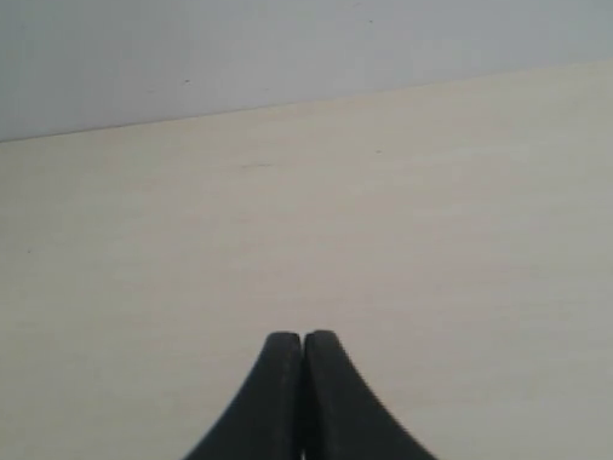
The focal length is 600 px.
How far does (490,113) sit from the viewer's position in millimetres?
583

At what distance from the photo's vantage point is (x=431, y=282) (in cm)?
40.0

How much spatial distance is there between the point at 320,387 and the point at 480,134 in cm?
49.6

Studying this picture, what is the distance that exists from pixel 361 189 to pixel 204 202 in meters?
0.136

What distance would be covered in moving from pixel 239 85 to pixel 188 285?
0.962ft

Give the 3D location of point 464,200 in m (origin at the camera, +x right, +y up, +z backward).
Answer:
(0.124, 0.023, -0.471)

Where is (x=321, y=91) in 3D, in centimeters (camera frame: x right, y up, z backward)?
(1.7, 15.3, -65.2)

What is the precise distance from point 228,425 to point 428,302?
1.036 feet

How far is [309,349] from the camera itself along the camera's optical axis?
0.354ft

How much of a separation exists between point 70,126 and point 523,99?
0.484 m

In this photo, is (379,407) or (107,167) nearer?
(379,407)

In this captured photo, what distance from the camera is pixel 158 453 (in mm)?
320

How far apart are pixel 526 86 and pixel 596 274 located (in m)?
0.295

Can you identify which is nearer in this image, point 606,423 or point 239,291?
point 606,423

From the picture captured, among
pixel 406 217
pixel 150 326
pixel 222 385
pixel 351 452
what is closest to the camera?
pixel 351 452

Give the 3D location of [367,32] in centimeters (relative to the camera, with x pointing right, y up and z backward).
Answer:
(6.3, 20.6, -61.6)

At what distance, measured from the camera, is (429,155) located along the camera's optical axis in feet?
1.745

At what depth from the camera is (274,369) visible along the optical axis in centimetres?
9.9

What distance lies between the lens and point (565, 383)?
325 mm

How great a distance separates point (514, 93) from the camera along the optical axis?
24.05 inches

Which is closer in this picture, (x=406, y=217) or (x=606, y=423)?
(x=606, y=423)

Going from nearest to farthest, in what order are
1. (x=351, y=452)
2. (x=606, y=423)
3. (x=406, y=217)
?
(x=351, y=452)
(x=606, y=423)
(x=406, y=217)

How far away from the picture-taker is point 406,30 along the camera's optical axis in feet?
2.024
